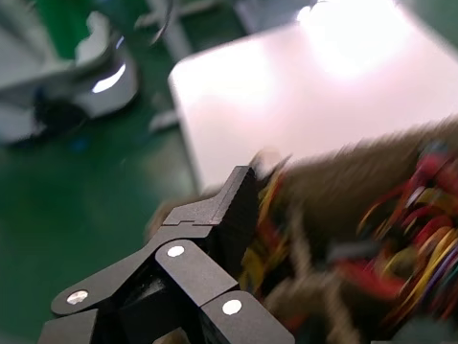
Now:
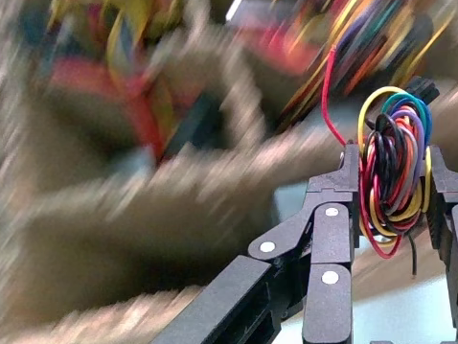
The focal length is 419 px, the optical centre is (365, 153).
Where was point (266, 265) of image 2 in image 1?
on the gripper
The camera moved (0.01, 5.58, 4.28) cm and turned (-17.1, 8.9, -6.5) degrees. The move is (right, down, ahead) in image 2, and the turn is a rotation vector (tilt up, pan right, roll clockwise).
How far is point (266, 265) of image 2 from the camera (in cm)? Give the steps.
Match in image 1: it moves with the camera, so can't triangulate
Depth by eye ≈ 9.0 cm
